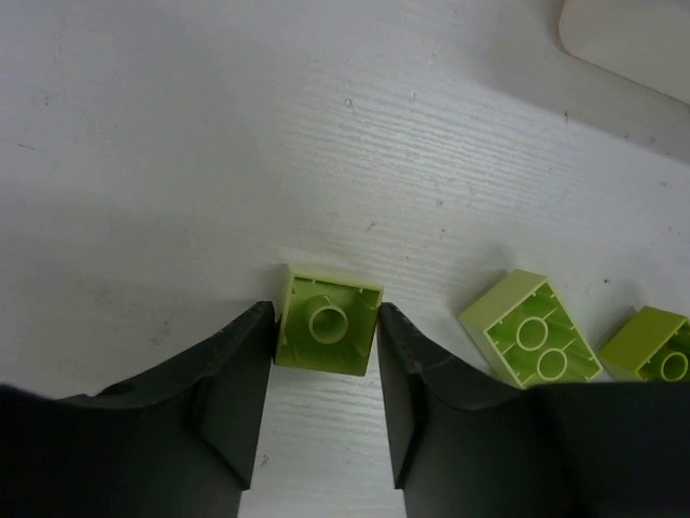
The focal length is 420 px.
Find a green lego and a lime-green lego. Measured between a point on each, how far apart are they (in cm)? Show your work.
Green lego: at (650, 350), depth ≈ 16.7 cm
Lime-green lego: at (521, 326), depth ≈ 15.4 cm
Offset in the image plane ≈ 5.9 cm
Depth offset = 16.7 - 15.4 = 1.3 cm
Total distance = √(offset in the image plane² + depth offset²) = √(5.9² + 1.3²) = 6.0 cm
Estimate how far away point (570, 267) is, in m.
0.180
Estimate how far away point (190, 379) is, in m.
0.080
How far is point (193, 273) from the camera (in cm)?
14.9
